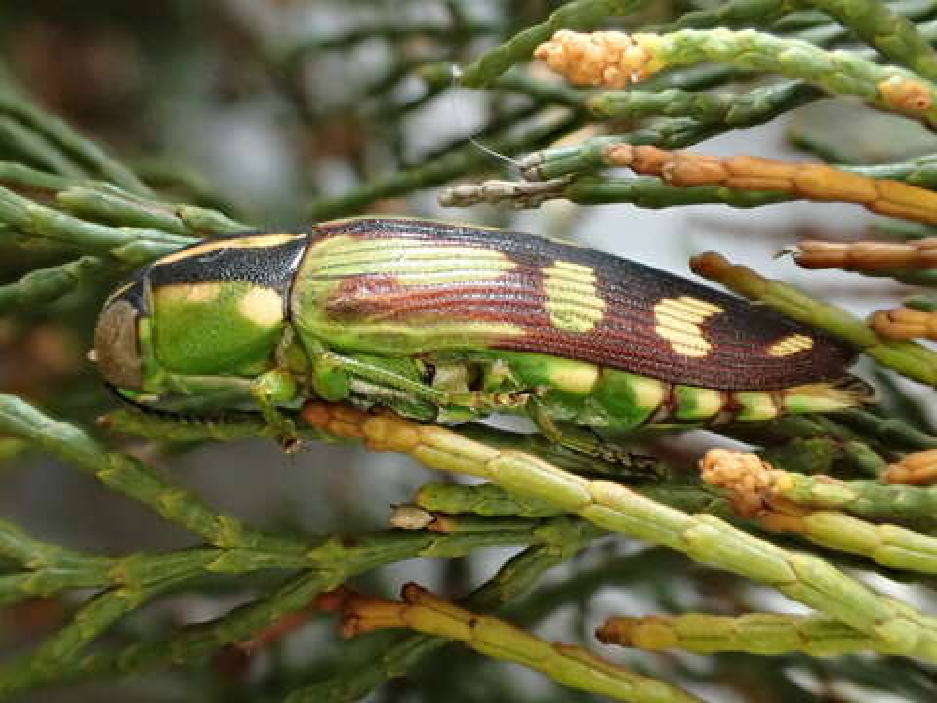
the beetle size along longest axis:
2.4 centimeters
distance from the green stem @ 740,633 to the beetle @ 457,334:
1.3 centimeters
estimated depth of the green stem @ 740,633:
5.3 centimeters
the beetle depth:
5.6 centimeters
